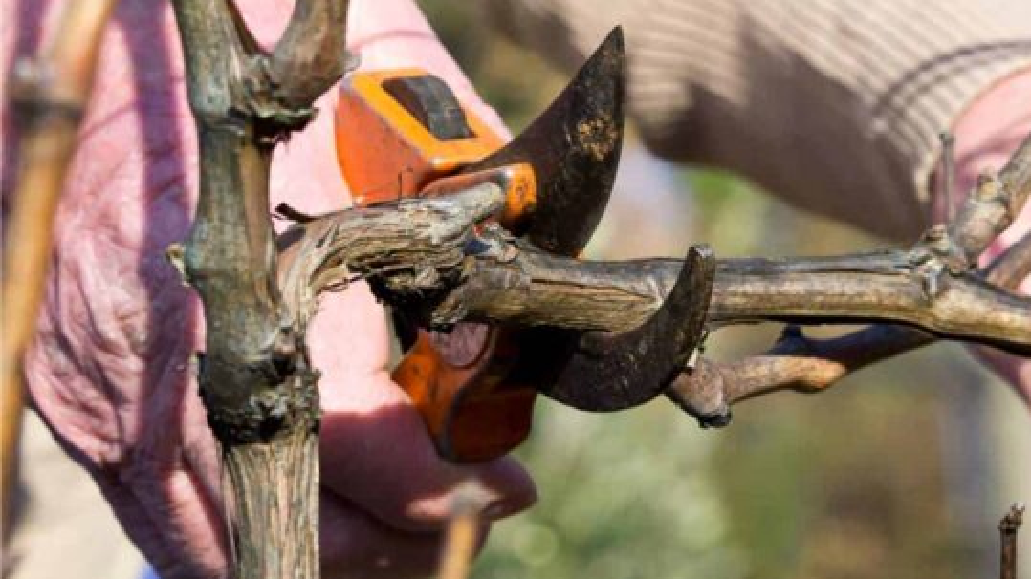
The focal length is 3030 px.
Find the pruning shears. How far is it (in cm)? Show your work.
Pixel: (544, 216)
Edge pixels: (433, 75), (578, 407)
Size in pixels = sqrt((578 - 433)^2 + (407 - 75)^2) = 362 px
True size ≈ 7.1 cm
Distance = focal length * true size / size in pixels = 3030 * 7.1 / 362 = 59.4 cm
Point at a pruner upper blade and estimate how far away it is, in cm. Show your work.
Pixel: (572, 153)
Edge pixels: (540, 247), (616, 27)
Size in pixels = sqrt((616 - 540)^2 + (247 - 27)^2) = 233 px
True size ≈ 4.3 cm
Distance = focal length * true size / size in pixels = 3030 * 4.3 / 233 = 55.9 cm
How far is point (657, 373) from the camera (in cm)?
55.1
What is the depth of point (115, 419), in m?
0.628
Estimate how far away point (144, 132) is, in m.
0.620
